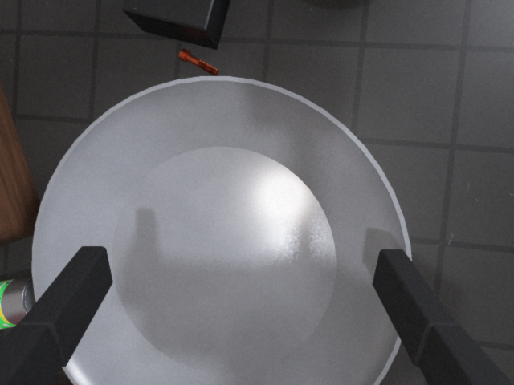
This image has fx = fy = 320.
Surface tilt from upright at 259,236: 90 deg
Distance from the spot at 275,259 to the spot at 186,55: 12.0cm
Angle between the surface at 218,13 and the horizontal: 90 deg
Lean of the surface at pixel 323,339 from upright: 61 deg
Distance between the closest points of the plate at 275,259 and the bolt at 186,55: 1.8cm
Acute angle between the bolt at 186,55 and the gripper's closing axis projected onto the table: 29 deg
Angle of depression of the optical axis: 83 deg
